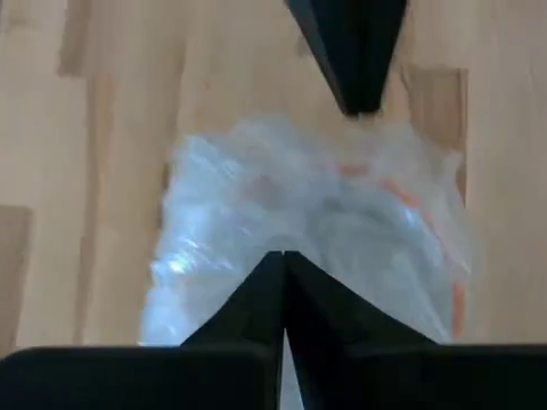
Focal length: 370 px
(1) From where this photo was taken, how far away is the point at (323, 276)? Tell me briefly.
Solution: Maybe 8.7 centimetres.
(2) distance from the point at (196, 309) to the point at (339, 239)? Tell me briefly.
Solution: Straight line: 9.4 centimetres.
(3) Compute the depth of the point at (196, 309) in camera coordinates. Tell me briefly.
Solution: 21.7 centimetres.
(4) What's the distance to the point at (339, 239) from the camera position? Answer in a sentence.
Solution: The point at (339, 239) sits about 22.1 centimetres away.
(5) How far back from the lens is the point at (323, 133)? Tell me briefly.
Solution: Around 23.1 centimetres.
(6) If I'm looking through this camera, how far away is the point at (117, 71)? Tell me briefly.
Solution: About 24.2 centimetres.
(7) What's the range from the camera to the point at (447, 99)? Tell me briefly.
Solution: 23.2 centimetres, roughly.
